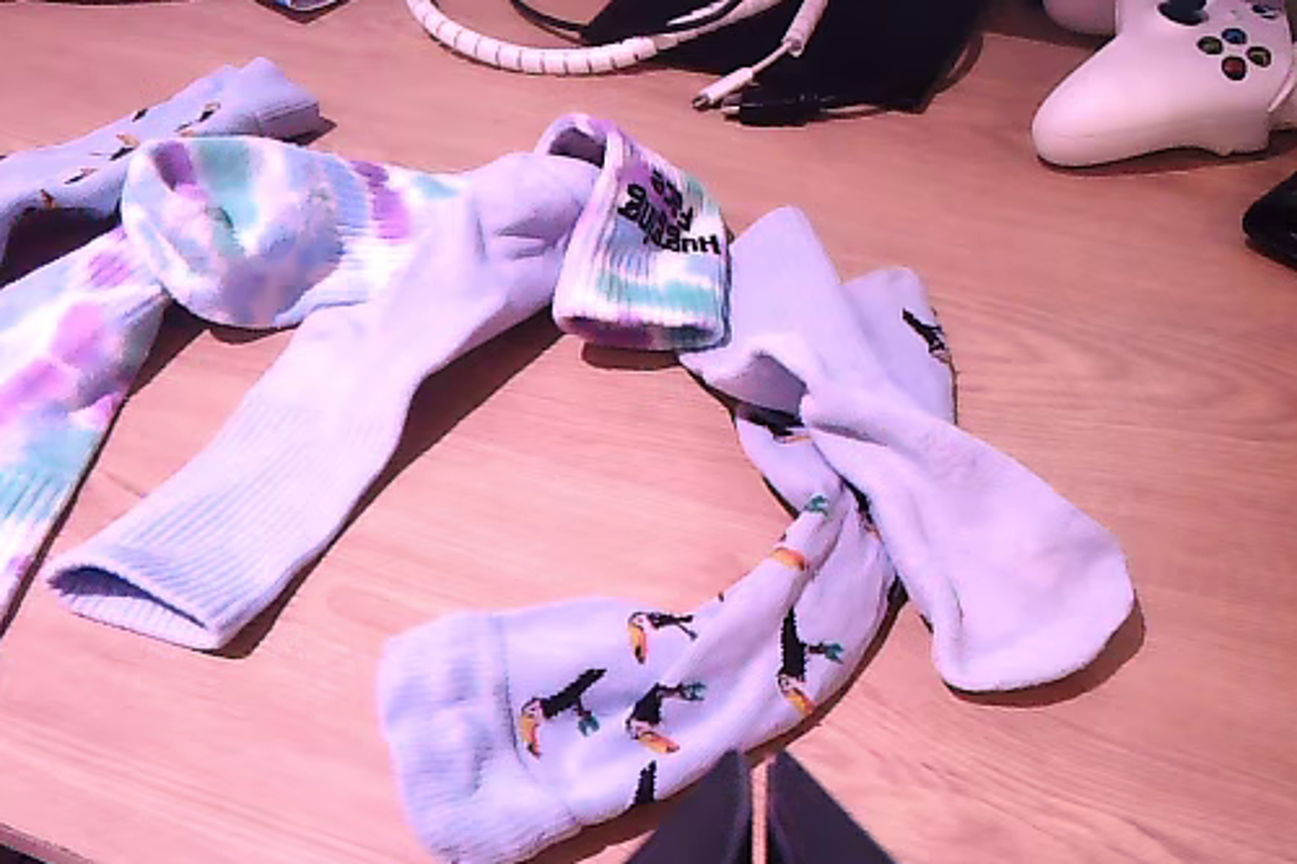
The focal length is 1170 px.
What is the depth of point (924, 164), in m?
0.520
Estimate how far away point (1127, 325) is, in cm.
44.6
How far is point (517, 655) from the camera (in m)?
0.324
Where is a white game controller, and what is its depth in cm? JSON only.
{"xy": [1197, 66], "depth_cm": 48.7}
